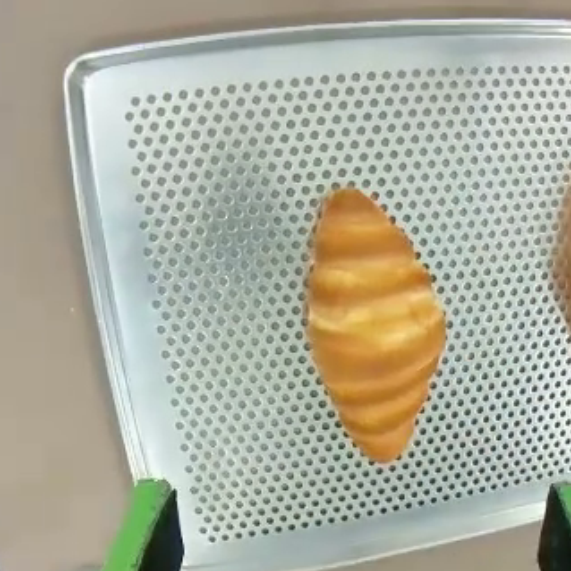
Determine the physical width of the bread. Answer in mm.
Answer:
It's about 68 mm across.
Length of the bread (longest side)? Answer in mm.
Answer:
I make the bread about 139 mm.
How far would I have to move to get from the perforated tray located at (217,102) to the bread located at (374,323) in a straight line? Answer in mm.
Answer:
It's about 136 mm.
